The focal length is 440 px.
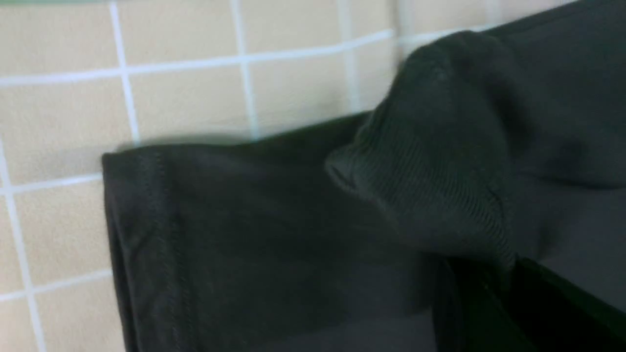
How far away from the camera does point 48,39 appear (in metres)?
0.166

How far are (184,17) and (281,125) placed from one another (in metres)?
0.058

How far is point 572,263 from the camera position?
238 millimetres

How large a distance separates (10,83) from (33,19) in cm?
2.5

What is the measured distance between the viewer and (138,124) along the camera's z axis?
178mm

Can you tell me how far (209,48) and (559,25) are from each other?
178mm

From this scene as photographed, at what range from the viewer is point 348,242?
20.6cm

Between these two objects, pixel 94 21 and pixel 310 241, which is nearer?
pixel 94 21

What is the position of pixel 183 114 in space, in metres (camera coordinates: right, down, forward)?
(-0.054, -0.028, 0.182)

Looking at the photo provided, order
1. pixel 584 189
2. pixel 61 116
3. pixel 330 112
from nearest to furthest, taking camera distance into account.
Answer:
pixel 61 116
pixel 330 112
pixel 584 189

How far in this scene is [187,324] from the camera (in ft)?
0.604

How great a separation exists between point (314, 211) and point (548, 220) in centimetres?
12.8

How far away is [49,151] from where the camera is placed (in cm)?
16.9

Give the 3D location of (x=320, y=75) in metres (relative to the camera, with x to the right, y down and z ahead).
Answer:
(0.002, -0.047, 0.196)

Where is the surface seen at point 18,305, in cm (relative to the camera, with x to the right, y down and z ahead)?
(-11.3, 4.7, 16.8)

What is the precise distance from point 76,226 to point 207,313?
0.063 meters

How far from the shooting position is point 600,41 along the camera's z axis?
235mm

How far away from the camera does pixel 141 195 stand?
0.585ft

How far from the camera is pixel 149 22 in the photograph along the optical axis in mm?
176

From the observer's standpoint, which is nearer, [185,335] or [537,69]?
[185,335]

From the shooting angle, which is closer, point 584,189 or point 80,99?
point 80,99

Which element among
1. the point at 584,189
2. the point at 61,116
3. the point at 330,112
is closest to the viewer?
the point at 61,116

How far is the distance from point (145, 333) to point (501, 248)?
5.59 inches
